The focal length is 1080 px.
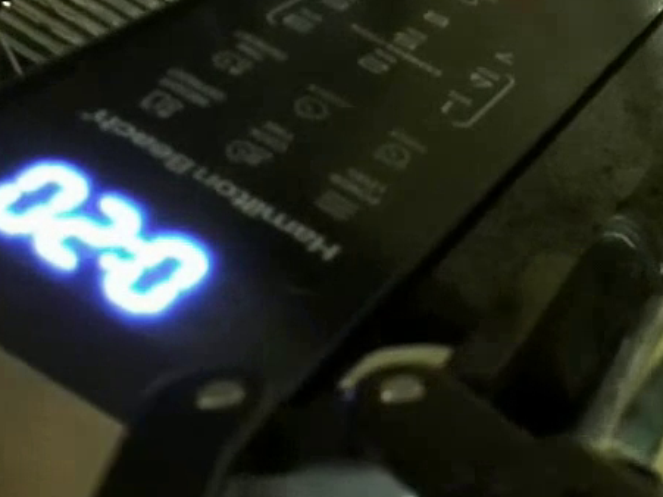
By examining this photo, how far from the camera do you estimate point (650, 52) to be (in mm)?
253

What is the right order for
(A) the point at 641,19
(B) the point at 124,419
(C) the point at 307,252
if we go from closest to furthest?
(B) the point at 124,419, (C) the point at 307,252, (A) the point at 641,19

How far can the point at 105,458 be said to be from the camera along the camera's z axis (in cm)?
14.9

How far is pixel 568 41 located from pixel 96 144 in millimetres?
112

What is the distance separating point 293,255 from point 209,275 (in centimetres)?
1.4

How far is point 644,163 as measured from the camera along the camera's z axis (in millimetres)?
221

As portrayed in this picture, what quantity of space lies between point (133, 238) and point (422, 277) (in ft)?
0.151

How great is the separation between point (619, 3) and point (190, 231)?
0.140m

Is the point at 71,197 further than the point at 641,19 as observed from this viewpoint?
No

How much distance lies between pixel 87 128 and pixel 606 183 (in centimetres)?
9.7

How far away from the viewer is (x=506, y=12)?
0.251 meters

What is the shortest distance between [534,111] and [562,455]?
0.138 m

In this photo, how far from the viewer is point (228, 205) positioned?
0.619 ft

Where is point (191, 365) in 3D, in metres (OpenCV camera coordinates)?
(-0.019, 0.017, 0.164)

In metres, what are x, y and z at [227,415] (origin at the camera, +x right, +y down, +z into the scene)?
(-0.010, 0.017, 0.115)

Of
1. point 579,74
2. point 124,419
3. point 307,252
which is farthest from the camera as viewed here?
point 579,74

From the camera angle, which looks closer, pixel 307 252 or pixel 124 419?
pixel 124 419

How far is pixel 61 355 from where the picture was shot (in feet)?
0.530

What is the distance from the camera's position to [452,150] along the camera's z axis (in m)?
0.209

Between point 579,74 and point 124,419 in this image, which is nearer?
point 124,419

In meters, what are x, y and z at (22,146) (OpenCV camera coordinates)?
(-0.049, -0.017, 0.191)

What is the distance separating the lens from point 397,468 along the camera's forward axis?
108 mm

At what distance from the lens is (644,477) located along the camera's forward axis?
122mm
